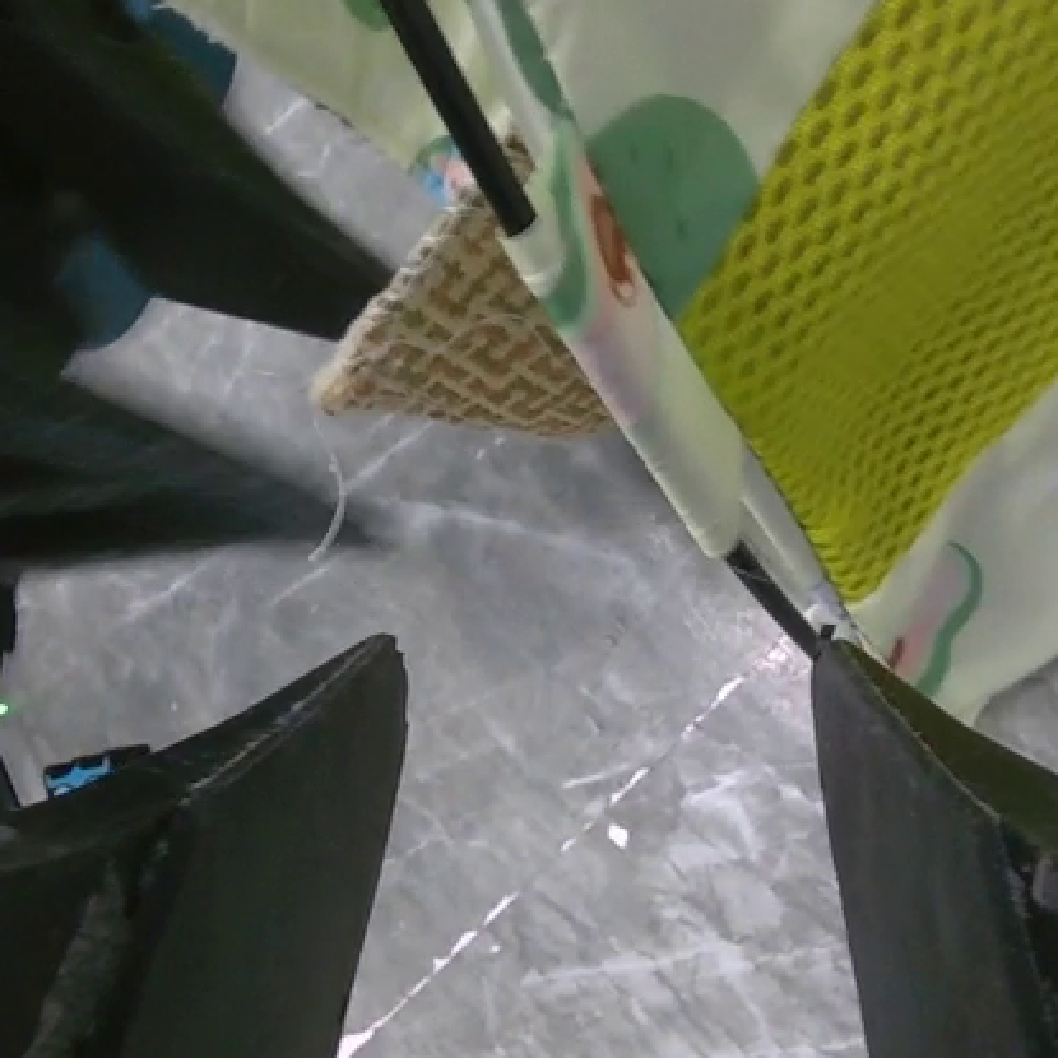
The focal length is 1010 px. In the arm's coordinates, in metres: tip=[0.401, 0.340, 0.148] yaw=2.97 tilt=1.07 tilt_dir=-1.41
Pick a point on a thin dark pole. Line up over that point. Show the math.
Thin dark pole: at (439, 77)
Where the gripper would land: (873, 652)
Offset right in the picture ~ 0.020 m (as if seen from straight overhead; perspective puts the point's pixel left of the landing spot)
Offset up in the picture ~ 0.055 m
Picture right, in the arm's axes = (cos(yaw), sin(yaw)) = (cos(2.97), sin(2.97)) = (-0.985, 0.171)
Picture up, in the arm's axes = (-sin(yaw), cos(yaw)) = (-0.171, -0.985)
Move = offset right * picture right + offset up * picture up = 0.020 * (-0.985, 0.171) + 0.055 * (-0.171, -0.985) = (-0.029, -0.051) m
New position = tip + move = (0.401, 0.340) + (-0.029, -0.051) = (0.372, 0.289) m
Length of the move = sqrt((-0.029)**2 + (-0.051)**2) = 0.059 m
Lined up before moving (within 0.02 m)? 0.059 >= 0.02, so no
